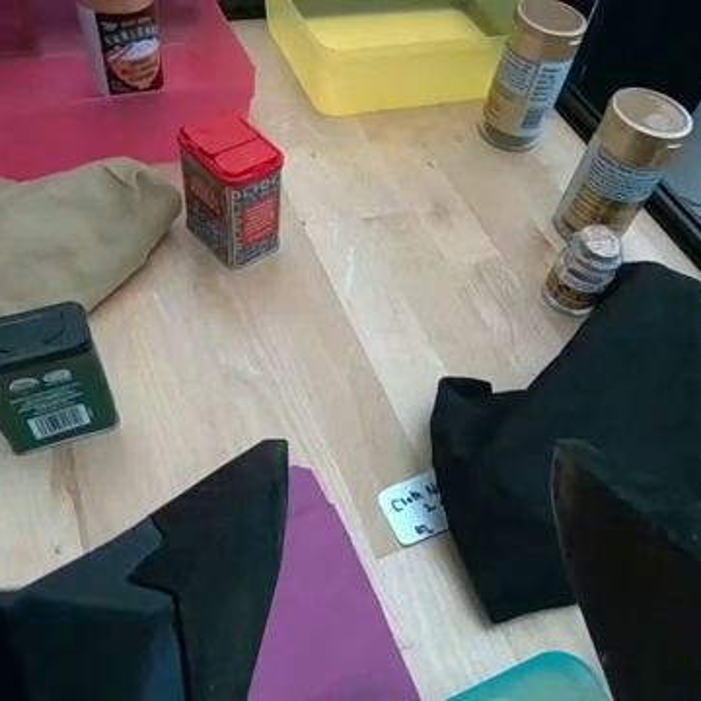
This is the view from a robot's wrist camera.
<question>If the photo were mistakenly rotated 180 degrees and then flipped top-to-bottom, which side of centre would the black cloth at (657,390) be on, left or right?</question>
<answer>left</answer>
<question>Suppose the picture is rotated 270 degrees clockwise. Is the green tin at (30,361) then in the bottom or top half?</question>
<answer>bottom</answer>
